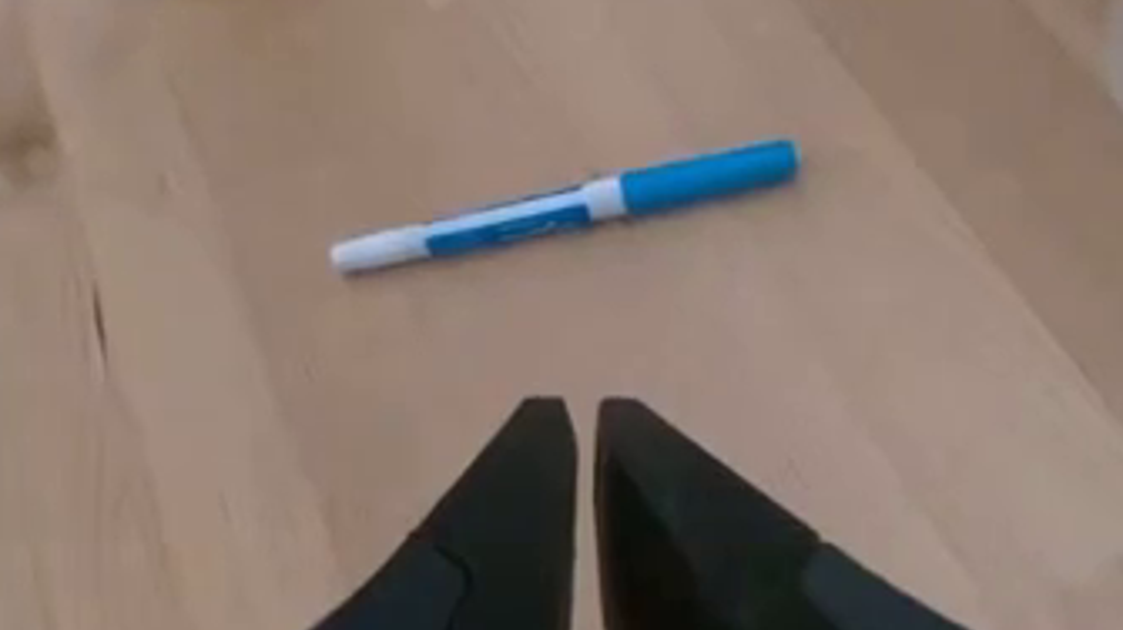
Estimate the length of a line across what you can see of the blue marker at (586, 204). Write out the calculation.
Physical size ≈ 13.6 cm
Edges: (333, 262), (797, 157)
Apparent size = √((797 − 333)² + (262 − 157)²) = 476 px
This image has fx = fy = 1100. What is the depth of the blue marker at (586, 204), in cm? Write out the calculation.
Distance from the camera = focal length × physical size / apparent size = 1100 × 13.6 / 476 = 31.4 cm
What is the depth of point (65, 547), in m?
0.329
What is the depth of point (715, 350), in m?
0.285
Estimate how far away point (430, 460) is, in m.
0.300
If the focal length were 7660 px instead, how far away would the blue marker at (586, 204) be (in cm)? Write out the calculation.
Distance from the camera = focal length × physical size / apparent size = 7660 × 13.6 / 476 = 218.9 cm
